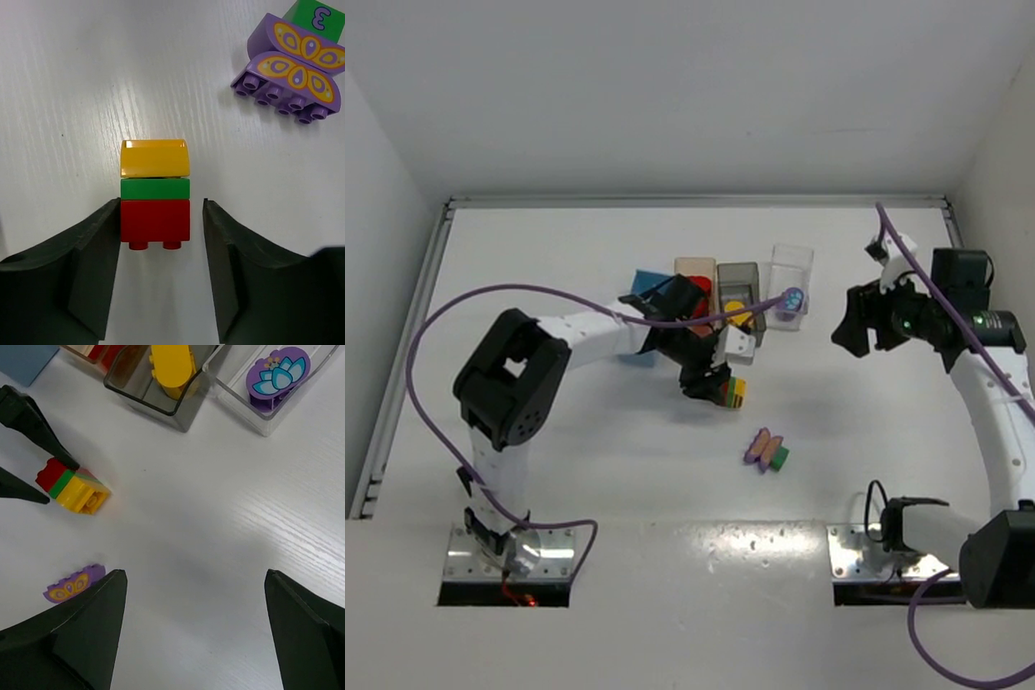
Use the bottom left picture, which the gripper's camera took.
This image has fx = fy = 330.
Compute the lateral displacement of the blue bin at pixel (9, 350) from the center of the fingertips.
left by 197 mm
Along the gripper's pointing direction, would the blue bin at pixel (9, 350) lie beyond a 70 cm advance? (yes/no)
no
